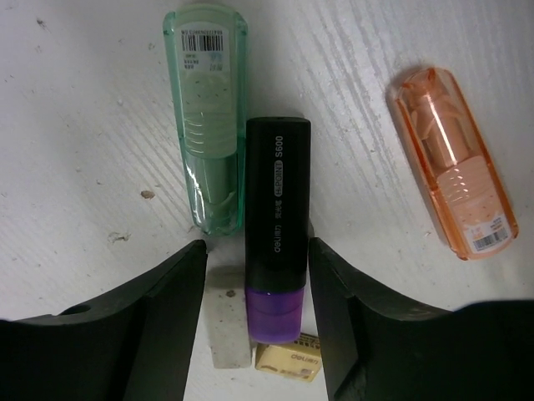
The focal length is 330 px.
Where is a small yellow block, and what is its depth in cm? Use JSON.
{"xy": [295, 359], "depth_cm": 16.9}
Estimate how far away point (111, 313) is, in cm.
6.8
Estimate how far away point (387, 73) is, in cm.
12.0
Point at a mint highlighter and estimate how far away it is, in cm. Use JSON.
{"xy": [204, 35], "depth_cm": 10.2}
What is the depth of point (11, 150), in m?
0.133
